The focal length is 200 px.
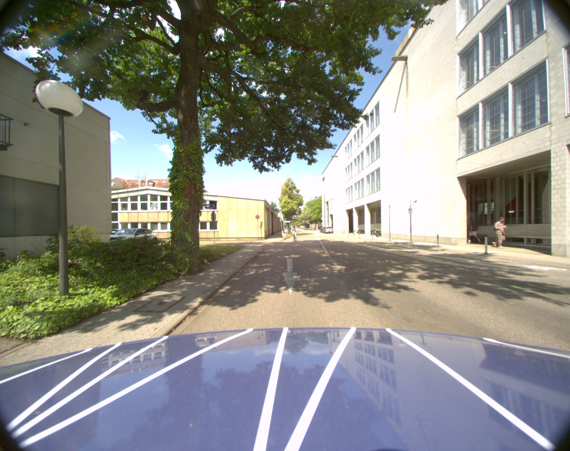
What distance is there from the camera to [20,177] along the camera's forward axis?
7.78 meters

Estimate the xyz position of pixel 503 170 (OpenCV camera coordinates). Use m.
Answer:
(13.21, -3.45, 12.19)

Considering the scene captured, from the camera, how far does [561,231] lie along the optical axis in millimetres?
8549

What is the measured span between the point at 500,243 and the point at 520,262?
16.9 feet

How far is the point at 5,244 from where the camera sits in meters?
7.38

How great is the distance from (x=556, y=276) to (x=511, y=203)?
11.3 metres

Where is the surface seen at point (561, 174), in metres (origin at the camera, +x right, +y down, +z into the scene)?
(11.70, -2.23, 8.50)

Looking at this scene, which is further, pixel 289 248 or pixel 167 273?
pixel 289 248

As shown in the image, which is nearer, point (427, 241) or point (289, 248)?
point (289, 248)

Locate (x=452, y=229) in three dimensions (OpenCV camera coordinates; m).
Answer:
(11.85, 0.14, 14.24)

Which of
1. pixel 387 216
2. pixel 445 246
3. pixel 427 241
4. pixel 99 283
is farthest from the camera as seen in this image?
pixel 387 216

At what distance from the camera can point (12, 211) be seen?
7.66m

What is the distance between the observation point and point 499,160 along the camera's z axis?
36.0 feet

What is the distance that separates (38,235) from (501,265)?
1855 cm

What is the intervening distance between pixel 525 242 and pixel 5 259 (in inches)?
967

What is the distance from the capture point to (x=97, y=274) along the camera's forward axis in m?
4.83

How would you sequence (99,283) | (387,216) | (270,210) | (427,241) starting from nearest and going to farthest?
1. (99,283)
2. (427,241)
3. (387,216)
4. (270,210)

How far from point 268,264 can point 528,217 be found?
626 inches

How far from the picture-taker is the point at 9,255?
7.49 m

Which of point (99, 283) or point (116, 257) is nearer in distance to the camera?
point (99, 283)

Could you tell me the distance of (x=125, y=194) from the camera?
24501 millimetres

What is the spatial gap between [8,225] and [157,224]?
57.9 feet

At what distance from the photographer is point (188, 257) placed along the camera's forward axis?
612cm
